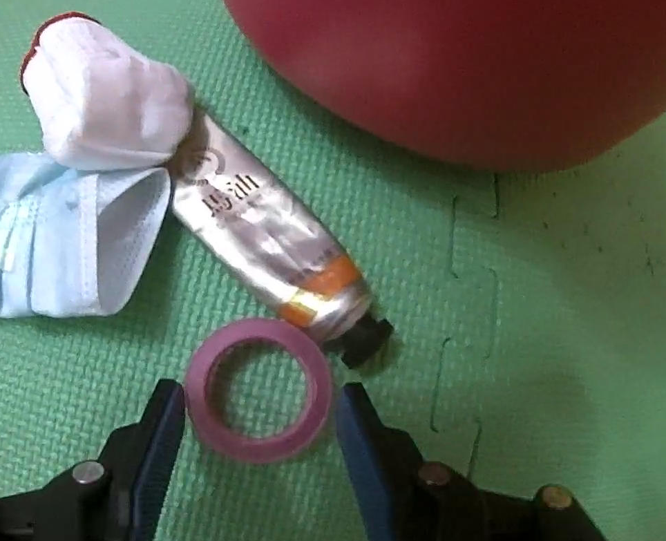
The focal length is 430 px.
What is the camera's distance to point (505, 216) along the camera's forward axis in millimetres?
170

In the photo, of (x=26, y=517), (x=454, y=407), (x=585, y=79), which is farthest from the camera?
(x=454, y=407)

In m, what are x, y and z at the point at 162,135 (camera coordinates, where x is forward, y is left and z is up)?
(0.128, 0.056, 0.046)

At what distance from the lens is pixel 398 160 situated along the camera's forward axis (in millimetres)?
167

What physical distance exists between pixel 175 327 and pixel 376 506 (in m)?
0.092

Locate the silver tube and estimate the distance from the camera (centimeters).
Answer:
(268, 240), 13.6 centimeters

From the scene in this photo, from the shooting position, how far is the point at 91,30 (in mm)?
129

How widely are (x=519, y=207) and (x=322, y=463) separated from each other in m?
0.132

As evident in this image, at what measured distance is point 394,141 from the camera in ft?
0.465

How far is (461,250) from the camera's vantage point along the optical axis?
0.163 meters

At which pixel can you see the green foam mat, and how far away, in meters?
[586, 336], 0.165 meters

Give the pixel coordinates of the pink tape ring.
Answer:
(259, 390)

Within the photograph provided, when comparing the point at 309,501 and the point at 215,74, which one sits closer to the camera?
the point at 309,501

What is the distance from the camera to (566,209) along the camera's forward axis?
0.585 ft

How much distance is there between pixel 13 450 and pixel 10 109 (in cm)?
15.4

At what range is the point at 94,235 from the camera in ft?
0.372

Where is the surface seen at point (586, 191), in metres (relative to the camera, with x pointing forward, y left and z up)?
(0.184, -0.130, 0.040)

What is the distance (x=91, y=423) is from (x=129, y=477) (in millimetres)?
70

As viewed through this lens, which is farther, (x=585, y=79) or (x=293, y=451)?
(x=293, y=451)

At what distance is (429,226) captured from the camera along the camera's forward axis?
6.42 inches
